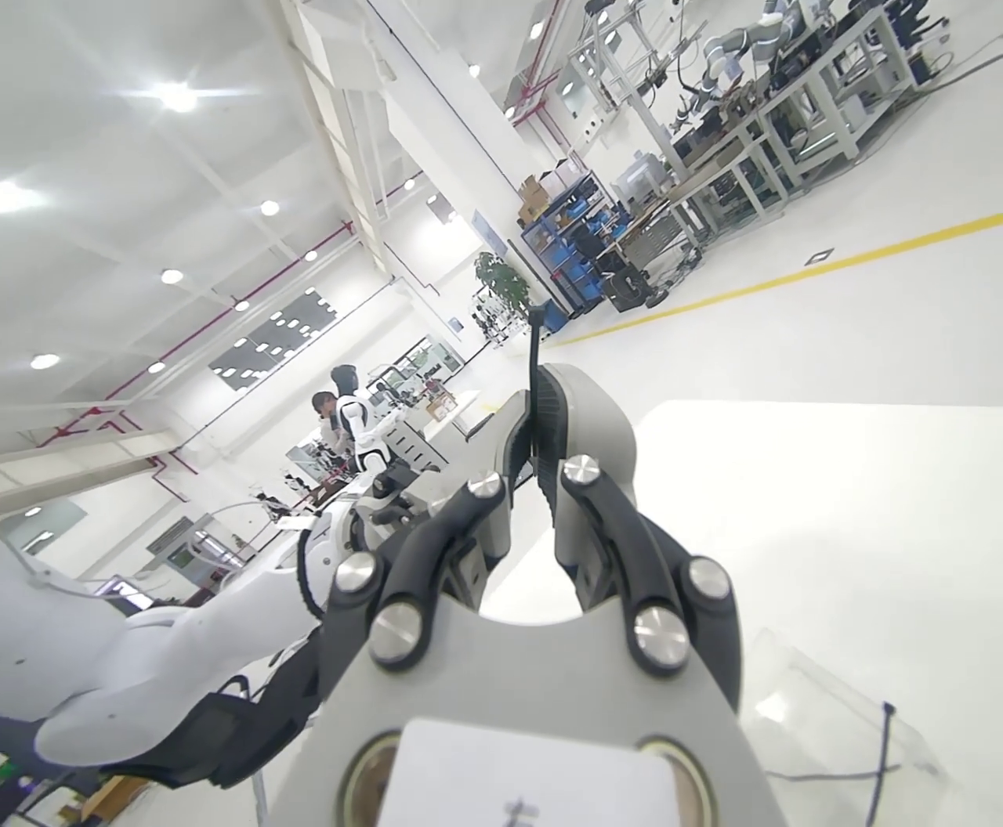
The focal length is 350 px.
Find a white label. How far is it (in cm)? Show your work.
Location: (454, 774)
Endpoints: (392, 772), (671, 772)
Apparent size = 671 - 392 = 279 px
Actual size ~ 3.5 cm
Depth = focal length * actual size / apparent size = 350 * 3.5 / 279 = 4.4 cm
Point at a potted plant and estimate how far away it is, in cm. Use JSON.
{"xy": [492, 268], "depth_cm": 550.4}
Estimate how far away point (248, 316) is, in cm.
597.3
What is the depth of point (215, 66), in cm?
359.0
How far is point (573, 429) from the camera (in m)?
0.106
